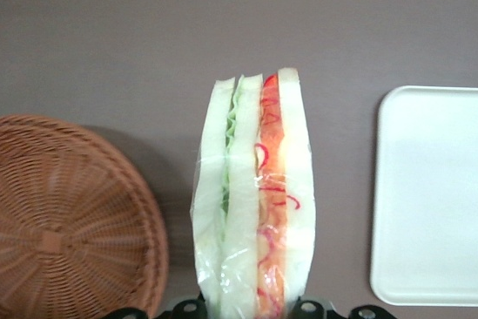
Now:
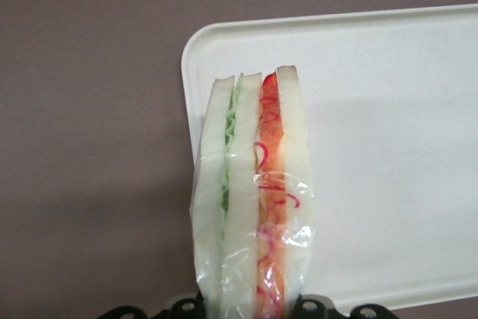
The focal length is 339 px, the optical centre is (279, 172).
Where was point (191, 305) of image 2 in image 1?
on the gripper
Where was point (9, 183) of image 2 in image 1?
hidden
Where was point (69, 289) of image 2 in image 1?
hidden
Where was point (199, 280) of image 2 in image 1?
on the gripper
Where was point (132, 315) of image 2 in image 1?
on the gripper
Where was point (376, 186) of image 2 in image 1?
out of view
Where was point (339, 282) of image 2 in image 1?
[459, 279]
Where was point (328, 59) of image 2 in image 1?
out of view
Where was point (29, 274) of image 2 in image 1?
hidden
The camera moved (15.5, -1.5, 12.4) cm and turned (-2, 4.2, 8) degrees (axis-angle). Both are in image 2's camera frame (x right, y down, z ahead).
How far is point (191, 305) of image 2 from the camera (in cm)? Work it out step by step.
Same point in image 1: it moves with the camera, so can't triangulate
Depth by eye ≈ 11.8 cm
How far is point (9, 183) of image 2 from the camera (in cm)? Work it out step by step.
Same point in image 1: hidden, so can't triangulate
Depth by eye ≈ 28.2 cm
